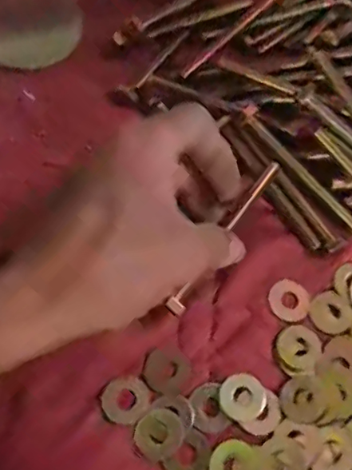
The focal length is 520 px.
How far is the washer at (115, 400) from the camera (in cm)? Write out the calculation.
Endpoints: (99, 399), (150, 399)
True size ≈ 2.7 cm
Size in the image = 150 − 99 = 51 px
Depth = focal length × true size ÷ size in the image = 520 × 2.7 ÷ 51 = 27.5 cm
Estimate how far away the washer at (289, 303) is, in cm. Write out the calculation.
Endpoints: (288, 279), (288, 322)
True size ≈ 2.5 cm
Size in the image = 322 − 279 = 43 px
Depth = focal length × true size ÷ size in the image = 520 × 2.5 ÷ 43 = 30.2 cm
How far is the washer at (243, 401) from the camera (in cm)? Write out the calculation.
Endpoints: (242, 373), (242, 422)
True size ≈ 2.6 cm
Size in the image = 422 − 373 = 49 px
Depth = focal length × true size ÷ size in the image = 520 × 2.6 ÷ 49 = 27.6 cm
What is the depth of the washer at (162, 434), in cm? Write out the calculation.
Endpoints: (158, 408), (158, 461)
True size ≈ 2.8 cm
Size in the image = 461 − 408 = 53 px
Depth = focal length × true size ÷ size in the image = 520 × 2.8 ÷ 53 = 27.5 cm
